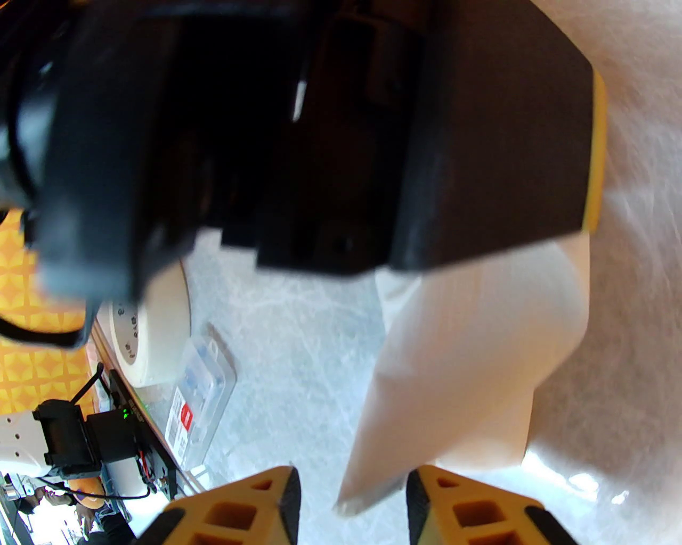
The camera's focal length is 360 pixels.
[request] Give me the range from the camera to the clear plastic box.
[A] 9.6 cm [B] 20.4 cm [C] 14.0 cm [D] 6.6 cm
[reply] B
